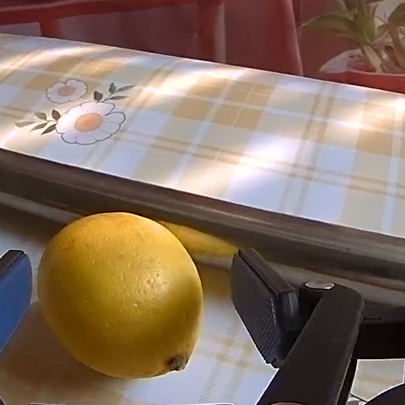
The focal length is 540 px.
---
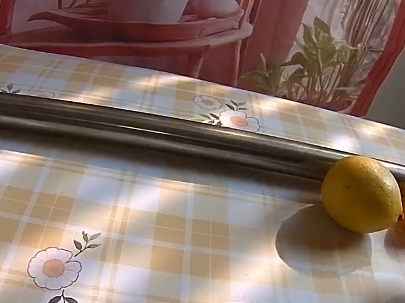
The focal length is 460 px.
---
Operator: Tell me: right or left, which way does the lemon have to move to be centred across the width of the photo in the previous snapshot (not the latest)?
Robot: right
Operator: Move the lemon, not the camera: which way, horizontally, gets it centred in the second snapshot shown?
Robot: left
